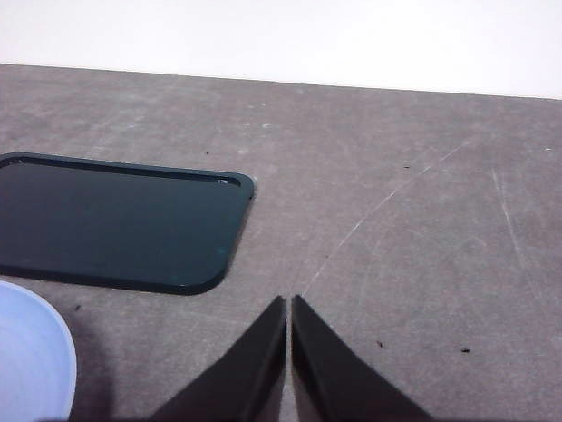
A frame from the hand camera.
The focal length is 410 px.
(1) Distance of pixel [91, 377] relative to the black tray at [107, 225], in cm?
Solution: 13.5cm
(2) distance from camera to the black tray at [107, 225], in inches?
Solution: 13.2in
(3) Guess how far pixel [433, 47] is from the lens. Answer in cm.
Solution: 66.2cm
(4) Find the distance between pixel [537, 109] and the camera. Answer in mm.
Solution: 648mm
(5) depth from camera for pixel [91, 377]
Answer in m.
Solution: 0.233m
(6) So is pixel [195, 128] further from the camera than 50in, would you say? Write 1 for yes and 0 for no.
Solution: 0
